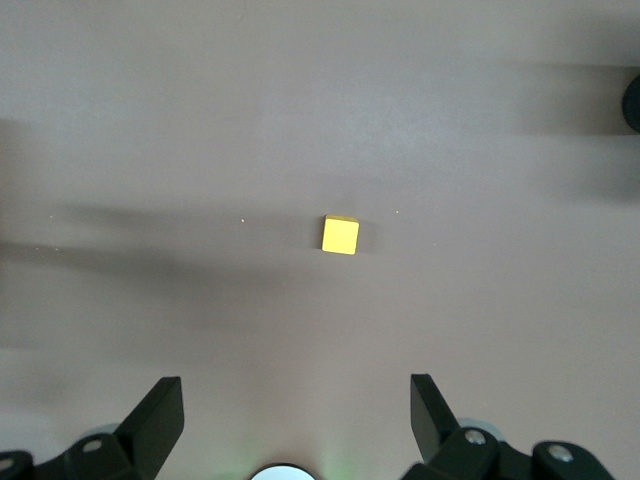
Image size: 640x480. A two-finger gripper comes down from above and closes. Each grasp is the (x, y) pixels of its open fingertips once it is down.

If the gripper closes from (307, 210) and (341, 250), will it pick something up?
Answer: No

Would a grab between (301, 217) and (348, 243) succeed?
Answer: No

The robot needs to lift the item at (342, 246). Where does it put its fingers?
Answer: [[317, 229], [362, 235]]

